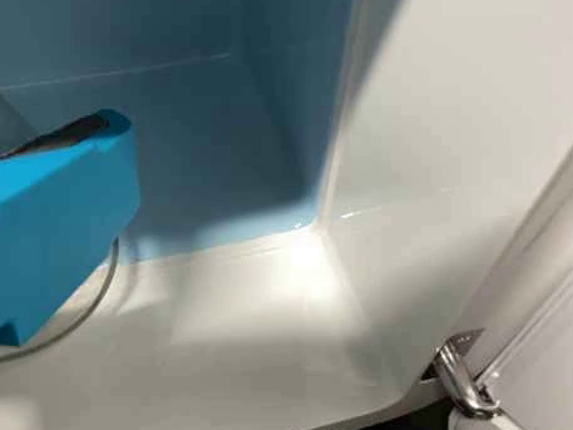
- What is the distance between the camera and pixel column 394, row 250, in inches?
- About 7.0 inches.
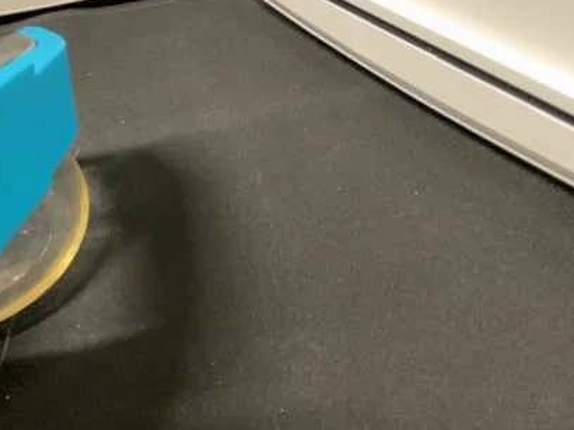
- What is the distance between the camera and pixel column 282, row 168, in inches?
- About 8.9 inches.
